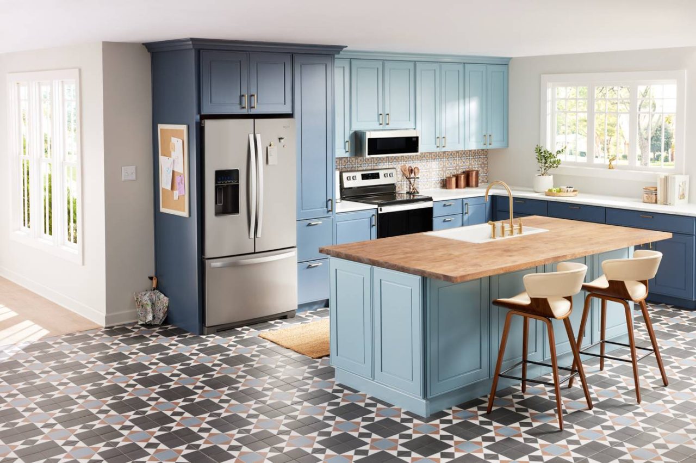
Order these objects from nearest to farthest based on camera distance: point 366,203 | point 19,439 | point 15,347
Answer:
point 19,439, point 15,347, point 366,203

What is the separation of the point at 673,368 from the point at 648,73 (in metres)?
3.27

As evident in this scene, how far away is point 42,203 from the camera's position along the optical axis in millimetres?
7332

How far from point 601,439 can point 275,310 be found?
10.2 feet

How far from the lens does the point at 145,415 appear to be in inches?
174

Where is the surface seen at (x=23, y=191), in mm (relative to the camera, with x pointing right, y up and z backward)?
(-3303, 409, -7715)

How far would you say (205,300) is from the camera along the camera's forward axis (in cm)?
602

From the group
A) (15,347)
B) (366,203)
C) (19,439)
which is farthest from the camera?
(366,203)

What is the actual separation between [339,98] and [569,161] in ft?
9.12

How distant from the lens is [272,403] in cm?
460

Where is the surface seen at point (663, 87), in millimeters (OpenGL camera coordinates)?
(3026, 1376, -7273)

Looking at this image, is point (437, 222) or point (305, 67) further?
point (437, 222)

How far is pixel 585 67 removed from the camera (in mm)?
7789

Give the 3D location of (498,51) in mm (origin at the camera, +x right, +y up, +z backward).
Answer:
(1449, 1735, -7312)

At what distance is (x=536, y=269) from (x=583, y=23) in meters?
1.63

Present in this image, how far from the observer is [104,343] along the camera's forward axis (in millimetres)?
5805

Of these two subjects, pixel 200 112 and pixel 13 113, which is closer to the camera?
pixel 200 112

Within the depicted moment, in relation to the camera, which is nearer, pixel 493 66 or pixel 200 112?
pixel 200 112

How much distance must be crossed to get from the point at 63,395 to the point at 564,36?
4351mm

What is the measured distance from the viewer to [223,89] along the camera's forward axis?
5945mm

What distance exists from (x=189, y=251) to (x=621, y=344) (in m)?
3.28

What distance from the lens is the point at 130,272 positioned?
632cm

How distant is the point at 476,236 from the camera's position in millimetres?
5363
